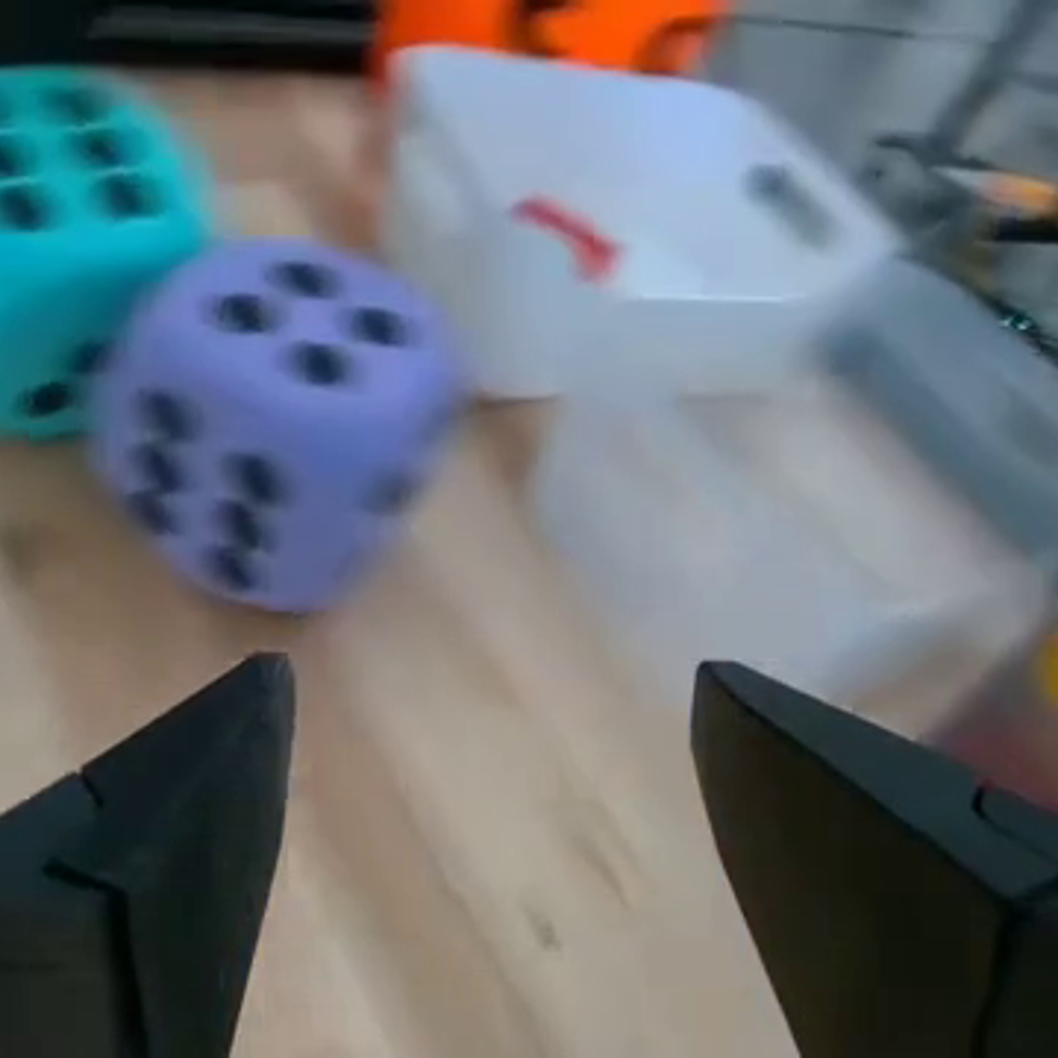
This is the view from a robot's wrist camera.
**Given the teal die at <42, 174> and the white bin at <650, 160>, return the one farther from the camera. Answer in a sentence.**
Of the teal die at <42, 174> and the white bin at <650, 160>, the more remote from the camera is the white bin.

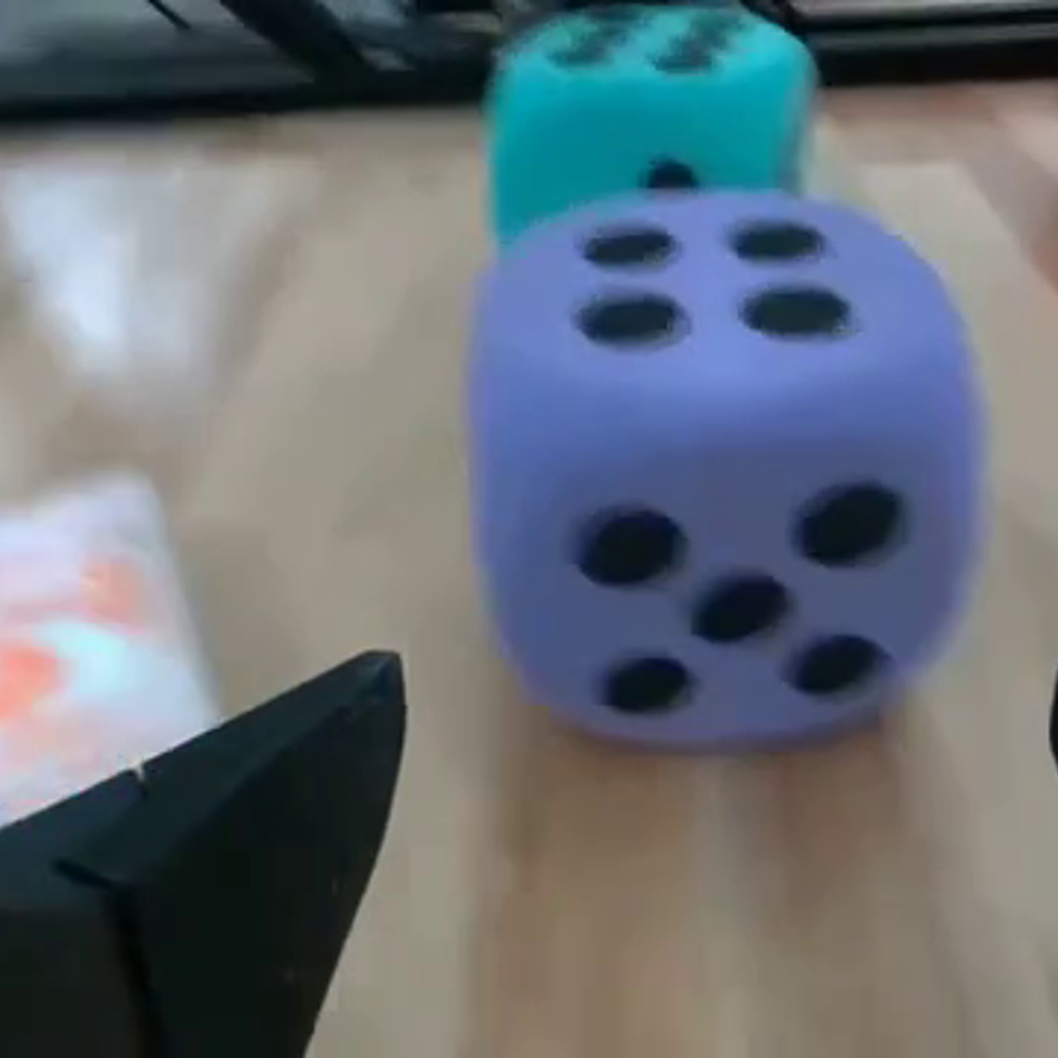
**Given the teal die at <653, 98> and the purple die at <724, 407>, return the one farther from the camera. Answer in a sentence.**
Of the teal die at <653, 98> and the purple die at <724, 407>, the more remote from the camera is the teal die.

